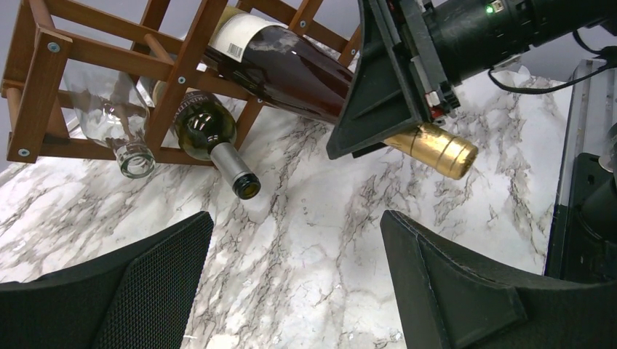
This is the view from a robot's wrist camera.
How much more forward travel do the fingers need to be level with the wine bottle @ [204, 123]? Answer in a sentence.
Along the tool axis, the wine bottle @ [204, 123] sits beyond the tool tip by 20.3 centimetres.

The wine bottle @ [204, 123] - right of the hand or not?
no

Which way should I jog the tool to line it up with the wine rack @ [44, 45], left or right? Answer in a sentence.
The side of the gripper that the wine rack @ [44, 45] is on is the left.

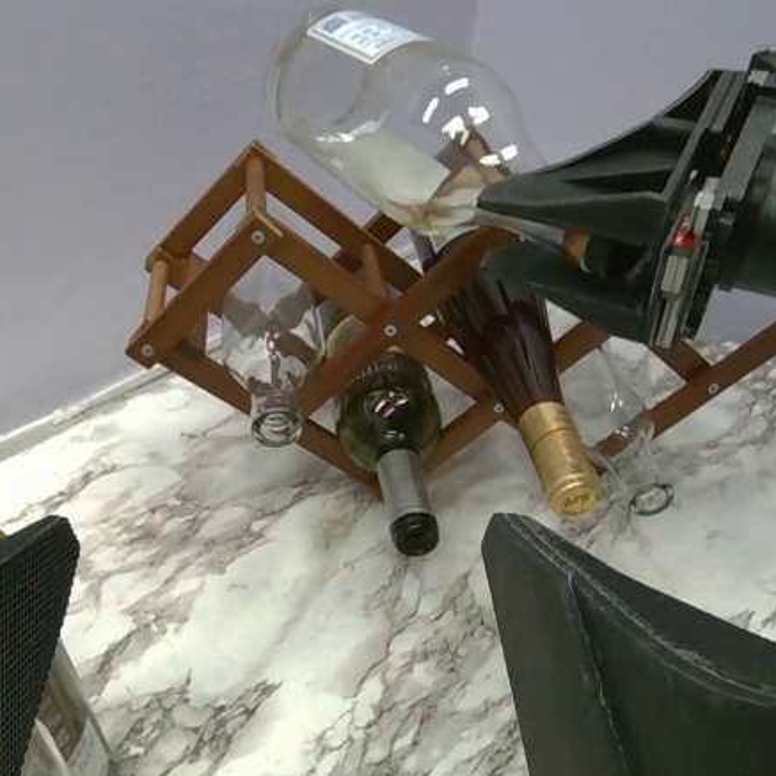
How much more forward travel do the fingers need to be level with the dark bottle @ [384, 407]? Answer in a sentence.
Along the tool axis, the dark bottle @ [384, 407] sits beyond the tool tip by 26.7 centimetres.

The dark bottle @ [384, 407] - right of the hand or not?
yes

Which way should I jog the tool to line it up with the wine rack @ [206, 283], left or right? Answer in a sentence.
The side of the gripper that the wine rack @ [206, 283] is on is the left.

